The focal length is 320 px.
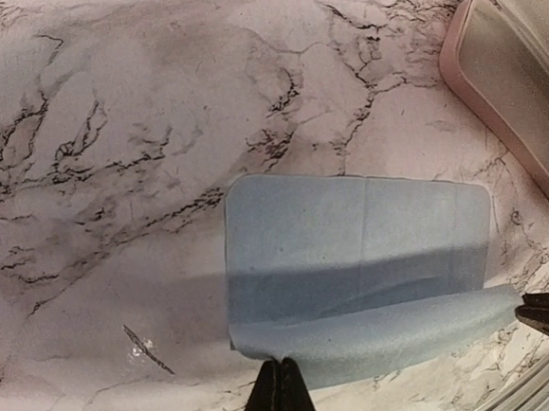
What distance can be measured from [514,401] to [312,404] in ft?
0.781

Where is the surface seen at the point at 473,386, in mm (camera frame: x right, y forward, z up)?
(127, 155, -116)

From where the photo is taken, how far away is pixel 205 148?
0.384ft

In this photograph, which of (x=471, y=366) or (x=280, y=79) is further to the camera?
(x=471, y=366)

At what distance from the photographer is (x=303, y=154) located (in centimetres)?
12.5

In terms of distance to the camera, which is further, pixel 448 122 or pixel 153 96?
pixel 448 122

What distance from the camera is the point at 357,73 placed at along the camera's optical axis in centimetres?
12.9

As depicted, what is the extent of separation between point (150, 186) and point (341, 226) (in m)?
0.077

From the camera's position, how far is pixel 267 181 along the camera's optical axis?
0.122 m

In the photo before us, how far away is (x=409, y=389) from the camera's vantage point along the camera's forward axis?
143mm

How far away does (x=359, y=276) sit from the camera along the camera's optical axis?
132mm

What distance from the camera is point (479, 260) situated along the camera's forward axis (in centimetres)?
14.8

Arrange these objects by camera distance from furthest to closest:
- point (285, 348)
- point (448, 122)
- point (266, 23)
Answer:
point (448, 122) → point (266, 23) → point (285, 348)

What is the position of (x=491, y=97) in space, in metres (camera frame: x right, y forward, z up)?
(0.121, 0.144, 0.061)

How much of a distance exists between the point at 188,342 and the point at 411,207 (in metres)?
0.112

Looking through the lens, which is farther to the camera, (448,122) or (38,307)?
(448,122)

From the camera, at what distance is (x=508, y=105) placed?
14.7 centimetres

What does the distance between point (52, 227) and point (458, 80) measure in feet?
0.627

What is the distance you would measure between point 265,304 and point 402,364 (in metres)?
0.065

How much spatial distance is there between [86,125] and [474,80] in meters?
0.187

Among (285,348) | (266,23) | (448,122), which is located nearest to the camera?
(285,348)

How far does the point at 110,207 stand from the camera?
0.110 m

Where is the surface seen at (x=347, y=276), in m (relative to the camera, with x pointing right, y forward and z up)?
(0.031, 0.131, -0.030)
